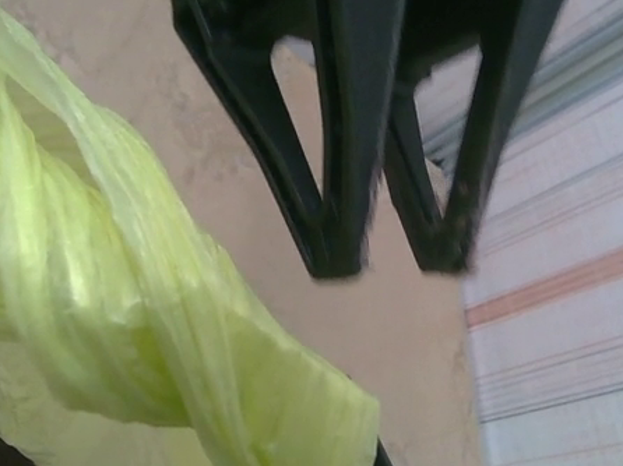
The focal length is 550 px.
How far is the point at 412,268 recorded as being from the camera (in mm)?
671

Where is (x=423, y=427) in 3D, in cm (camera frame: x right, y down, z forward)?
(11.4, 19.7, 55.3)

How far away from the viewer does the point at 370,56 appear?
103 mm

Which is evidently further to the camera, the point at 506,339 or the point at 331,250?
the point at 506,339

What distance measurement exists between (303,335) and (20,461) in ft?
0.89

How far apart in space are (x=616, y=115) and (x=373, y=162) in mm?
736

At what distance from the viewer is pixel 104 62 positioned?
1.529ft

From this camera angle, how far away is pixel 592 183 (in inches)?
27.45

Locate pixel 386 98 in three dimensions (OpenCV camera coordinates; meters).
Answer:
(0.015, -0.026, 0.107)

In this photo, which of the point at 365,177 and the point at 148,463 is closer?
the point at 365,177

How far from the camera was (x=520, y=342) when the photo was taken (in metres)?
0.67

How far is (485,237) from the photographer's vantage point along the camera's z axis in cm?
78.8

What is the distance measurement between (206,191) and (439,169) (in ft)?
1.64

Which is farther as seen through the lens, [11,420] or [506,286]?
[506,286]

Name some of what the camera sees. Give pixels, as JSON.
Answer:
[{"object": "bunched handle strip", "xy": [158, 334]}]

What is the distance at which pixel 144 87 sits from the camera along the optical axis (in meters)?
0.49

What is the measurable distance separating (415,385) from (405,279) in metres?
0.13

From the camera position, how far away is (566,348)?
62.8cm
